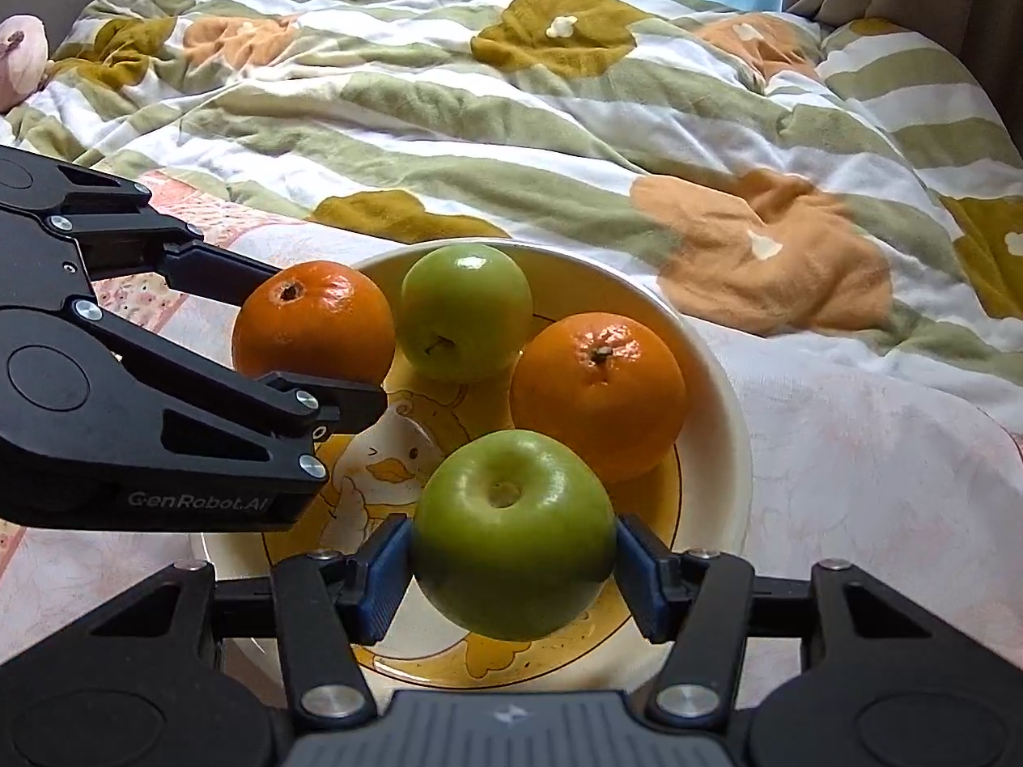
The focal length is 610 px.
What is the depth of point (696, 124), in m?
0.628
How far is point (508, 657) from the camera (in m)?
0.184
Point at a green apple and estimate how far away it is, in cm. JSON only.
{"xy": [515, 527], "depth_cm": 11.7}
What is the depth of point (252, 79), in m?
0.783
